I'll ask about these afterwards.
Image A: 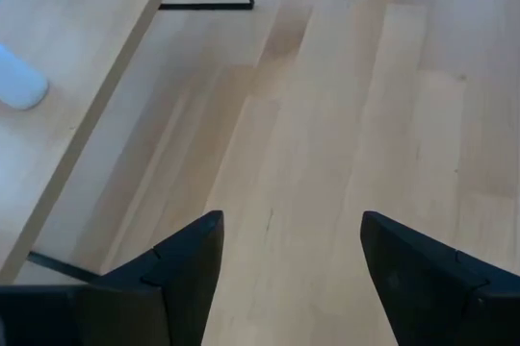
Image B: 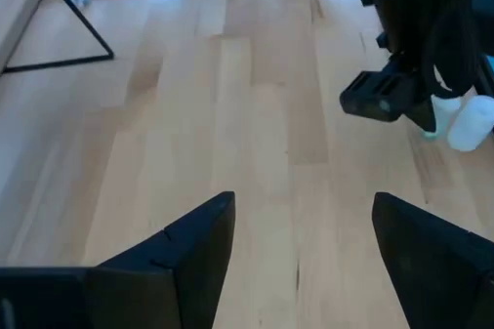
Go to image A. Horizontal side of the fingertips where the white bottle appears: left
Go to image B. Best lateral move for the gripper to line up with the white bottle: right.
